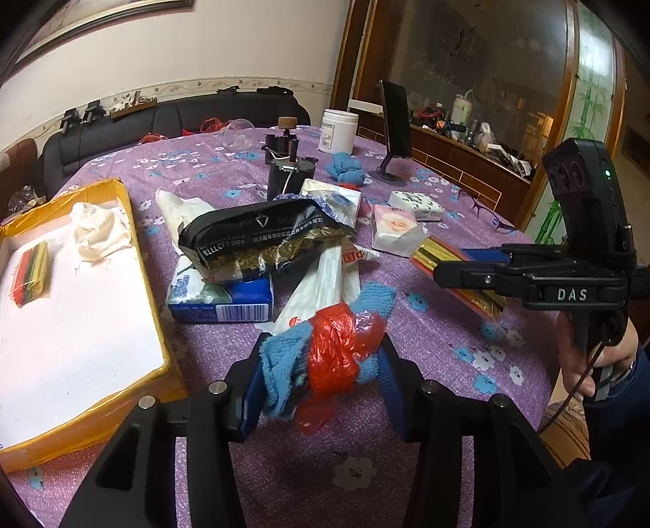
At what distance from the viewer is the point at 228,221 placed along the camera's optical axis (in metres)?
0.15

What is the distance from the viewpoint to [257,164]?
413 millimetres

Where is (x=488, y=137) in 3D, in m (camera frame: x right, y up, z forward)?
(0.749, 0.617, 0.828)

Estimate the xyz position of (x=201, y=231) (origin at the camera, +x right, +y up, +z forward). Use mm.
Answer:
(-76, 26, 141)

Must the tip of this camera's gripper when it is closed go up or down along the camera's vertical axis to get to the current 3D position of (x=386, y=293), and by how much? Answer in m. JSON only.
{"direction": "up", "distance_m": 0.026}

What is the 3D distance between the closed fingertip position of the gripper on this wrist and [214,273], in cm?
7.7

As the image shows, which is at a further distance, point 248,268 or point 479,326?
point 479,326

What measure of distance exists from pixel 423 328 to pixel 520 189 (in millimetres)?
1003

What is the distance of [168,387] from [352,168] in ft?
1.28

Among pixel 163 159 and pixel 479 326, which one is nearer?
pixel 479 326

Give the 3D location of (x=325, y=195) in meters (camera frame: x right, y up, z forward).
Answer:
(0.001, 0.081, 0.251)

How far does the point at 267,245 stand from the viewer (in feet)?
0.55

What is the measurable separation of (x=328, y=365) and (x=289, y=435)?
0.06 meters

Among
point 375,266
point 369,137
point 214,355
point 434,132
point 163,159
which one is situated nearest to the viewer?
point 214,355

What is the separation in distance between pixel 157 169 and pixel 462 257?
50.2cm

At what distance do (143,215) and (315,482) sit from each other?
324 mm

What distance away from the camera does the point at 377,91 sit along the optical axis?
4.516 feet

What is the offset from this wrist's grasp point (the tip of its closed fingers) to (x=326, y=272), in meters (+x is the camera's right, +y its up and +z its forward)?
(0.002, 0.035, 0.038)

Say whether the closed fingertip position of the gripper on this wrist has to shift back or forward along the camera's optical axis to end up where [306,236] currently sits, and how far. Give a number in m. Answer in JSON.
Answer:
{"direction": "forward", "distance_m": 0.044}

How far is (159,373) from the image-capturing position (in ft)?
0.28

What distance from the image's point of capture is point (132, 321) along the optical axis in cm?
14.0

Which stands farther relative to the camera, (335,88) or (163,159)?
(335,88)

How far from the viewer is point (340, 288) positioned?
16.5 centimetres

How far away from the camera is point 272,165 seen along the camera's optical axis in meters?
0.28

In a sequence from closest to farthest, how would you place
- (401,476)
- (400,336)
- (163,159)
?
(401,476), (400,336), (163,159)

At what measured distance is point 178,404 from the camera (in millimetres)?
63

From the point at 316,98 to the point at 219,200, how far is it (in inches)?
77.13
